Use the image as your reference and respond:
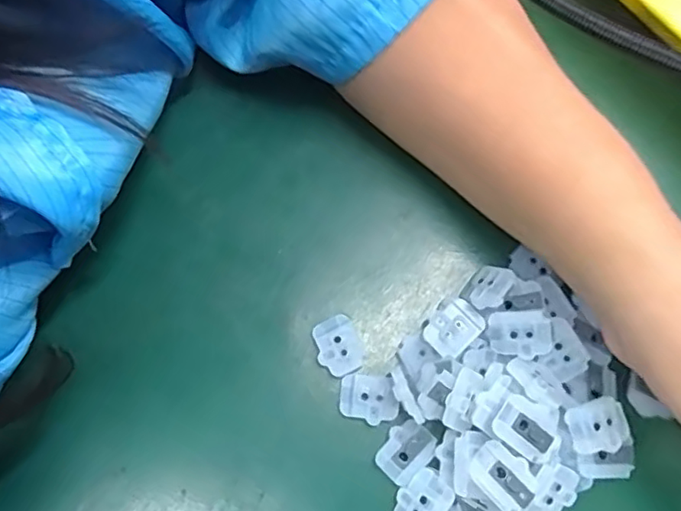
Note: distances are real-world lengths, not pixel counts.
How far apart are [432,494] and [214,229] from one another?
12.8 centimetres

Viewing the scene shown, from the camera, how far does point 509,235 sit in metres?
0.234

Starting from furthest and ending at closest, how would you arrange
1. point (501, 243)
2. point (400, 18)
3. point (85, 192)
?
point (501, 243) > point (400, 18) > point (85, 192)

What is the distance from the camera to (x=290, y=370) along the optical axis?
22.8 cm

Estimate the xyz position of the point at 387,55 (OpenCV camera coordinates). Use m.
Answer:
(0.016, -0.069, 0.208)

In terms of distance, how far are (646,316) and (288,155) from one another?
14.4cm

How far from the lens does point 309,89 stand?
253 mm

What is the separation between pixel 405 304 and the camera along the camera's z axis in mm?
232

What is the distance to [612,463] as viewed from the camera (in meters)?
0.210

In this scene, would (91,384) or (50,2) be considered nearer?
(50,2)

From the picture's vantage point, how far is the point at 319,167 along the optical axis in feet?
0.814

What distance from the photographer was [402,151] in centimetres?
24.5

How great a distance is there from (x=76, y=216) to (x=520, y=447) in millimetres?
160

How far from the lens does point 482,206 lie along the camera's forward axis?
0.763ft

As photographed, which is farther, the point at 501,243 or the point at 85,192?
the point at 501,243

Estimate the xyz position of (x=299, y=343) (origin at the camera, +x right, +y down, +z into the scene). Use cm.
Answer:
(-1.6, 3.4, 22.9)

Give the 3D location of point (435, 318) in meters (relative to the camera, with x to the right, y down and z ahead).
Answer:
(0.035, 0.023, 0.225)

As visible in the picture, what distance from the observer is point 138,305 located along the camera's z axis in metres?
0.232

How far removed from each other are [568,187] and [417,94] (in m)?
0.059

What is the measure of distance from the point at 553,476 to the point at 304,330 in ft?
0.328

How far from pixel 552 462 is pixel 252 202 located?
0.479 feet

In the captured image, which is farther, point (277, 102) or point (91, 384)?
point (277, 102)

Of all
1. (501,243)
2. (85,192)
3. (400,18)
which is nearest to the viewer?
(85,192)
